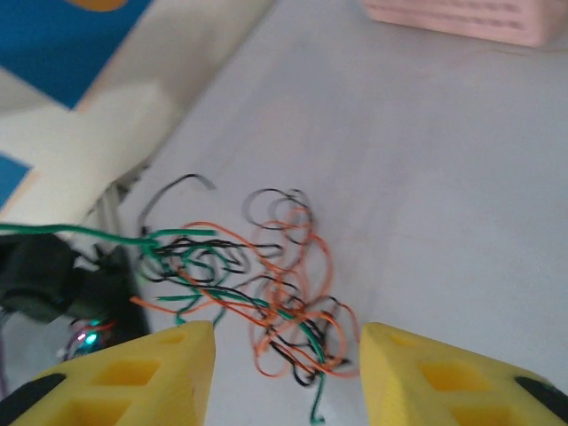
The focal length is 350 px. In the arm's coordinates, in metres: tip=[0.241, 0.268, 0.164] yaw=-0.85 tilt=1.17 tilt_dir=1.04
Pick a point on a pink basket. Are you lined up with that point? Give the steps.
Pink basket: pixel (527, 22)
Going straight down, the gripper lands at: (446, 396)
Gap right in the picture ≈ 0.116 m
Gap up in the picture ≈ 0.216 m
Picture right, in the arm's axes = (cos(yaw), sin(yaw)) = (cos(-0.85), sin(-0.85)) = (0.660, -0.751)
Picture up, in the arm's axes = (-sin(yaw), cos(yaw)) = (0.751, 0.660)
Move = gap right * picture right + gap up * picture up = 0.116 * (0.660, -0.751) + 0.216 * (0.751, 0.660) = (0.239, 0.055) m
New position = tip + move = (0.241, 0.268) + (0.239, 0.055) = (0.480, 0.323) m
Length of the move = sqrt(0.239^2 + 0.055^2) = 0.245 m
Lined up (within 0.02 m)? 0.245 >= 0.02, so no
